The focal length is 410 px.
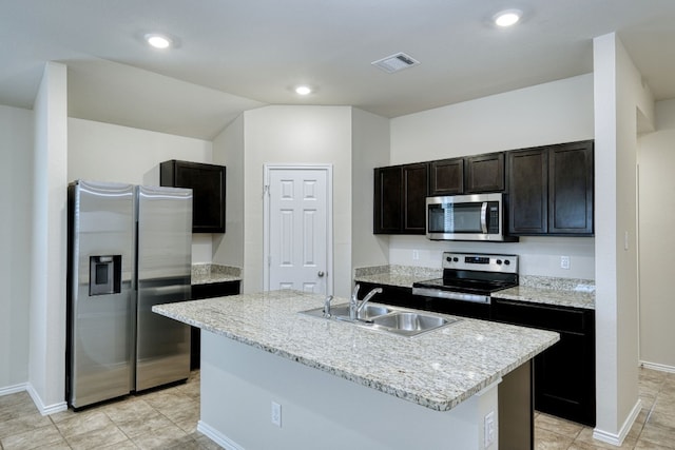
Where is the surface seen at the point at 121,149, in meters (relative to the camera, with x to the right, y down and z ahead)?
(-2.31, -0.81, 4.42)

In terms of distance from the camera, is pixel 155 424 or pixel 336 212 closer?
pixel 155 424

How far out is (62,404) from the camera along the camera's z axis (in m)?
3.25

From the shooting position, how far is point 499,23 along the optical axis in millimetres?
2605

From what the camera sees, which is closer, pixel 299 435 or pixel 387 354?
pixel 387 354

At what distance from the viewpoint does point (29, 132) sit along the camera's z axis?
3953 mm

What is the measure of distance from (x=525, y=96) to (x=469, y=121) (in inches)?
22.6

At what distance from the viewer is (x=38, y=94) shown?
357 cm

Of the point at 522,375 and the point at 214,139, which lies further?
the point at 214,139

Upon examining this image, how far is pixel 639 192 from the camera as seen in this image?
13.8 ft

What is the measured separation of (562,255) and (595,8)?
1.99m

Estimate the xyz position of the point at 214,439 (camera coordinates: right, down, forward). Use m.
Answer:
(-0.81, 1.43, 2.74)

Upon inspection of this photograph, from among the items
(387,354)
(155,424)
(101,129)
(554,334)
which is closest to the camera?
(387,354)

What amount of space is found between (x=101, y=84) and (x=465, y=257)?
12.2 ft

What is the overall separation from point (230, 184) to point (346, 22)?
2.50 meters

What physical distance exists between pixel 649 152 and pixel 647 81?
0.89m

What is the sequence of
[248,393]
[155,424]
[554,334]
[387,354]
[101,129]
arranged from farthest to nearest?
[101,129]
[155,424]
[248,393]
[554,334]
[387,354]

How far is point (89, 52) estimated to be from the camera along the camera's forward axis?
119 inches

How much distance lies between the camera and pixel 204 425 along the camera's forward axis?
2.85 m

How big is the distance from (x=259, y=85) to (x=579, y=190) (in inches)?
111

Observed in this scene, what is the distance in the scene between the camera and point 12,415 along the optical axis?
321cm

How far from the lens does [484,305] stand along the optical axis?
338cm

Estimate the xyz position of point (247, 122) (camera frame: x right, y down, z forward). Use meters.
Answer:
(-0.96, -1.09, 4.39)
